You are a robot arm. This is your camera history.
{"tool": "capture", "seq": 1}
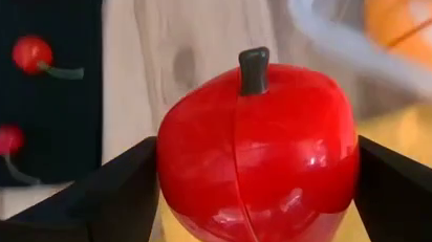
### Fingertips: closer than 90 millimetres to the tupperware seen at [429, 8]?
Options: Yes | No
No

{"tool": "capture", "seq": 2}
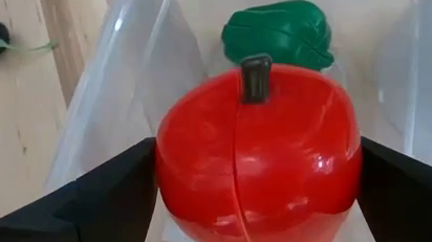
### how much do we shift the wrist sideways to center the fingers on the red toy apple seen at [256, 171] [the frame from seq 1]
left by 3 millimetres

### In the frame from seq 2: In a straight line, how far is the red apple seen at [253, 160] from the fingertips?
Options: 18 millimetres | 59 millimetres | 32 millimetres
32 millimetres

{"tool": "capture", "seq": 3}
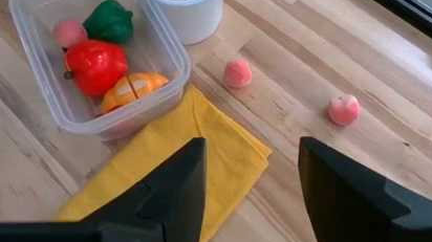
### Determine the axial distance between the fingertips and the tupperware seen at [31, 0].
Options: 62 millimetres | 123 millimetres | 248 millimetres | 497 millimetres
248 millimetres

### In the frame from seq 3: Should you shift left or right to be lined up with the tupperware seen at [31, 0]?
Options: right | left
left

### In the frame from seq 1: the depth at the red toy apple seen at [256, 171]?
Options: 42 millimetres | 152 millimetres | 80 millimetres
80 millimetres

